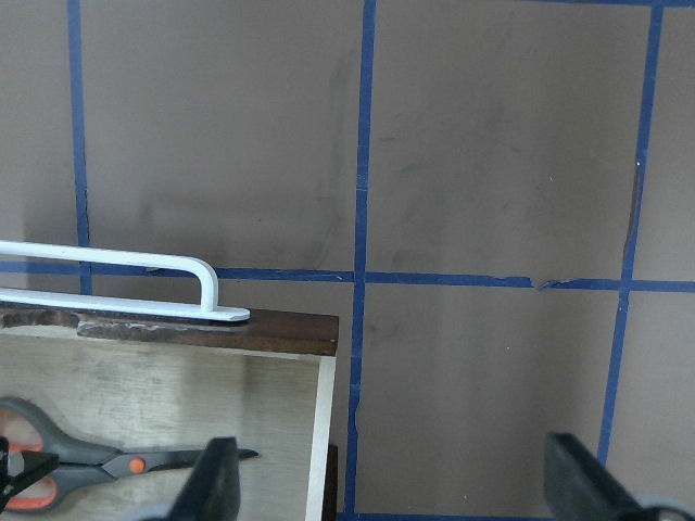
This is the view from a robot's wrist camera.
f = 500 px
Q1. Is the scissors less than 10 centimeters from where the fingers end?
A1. nope

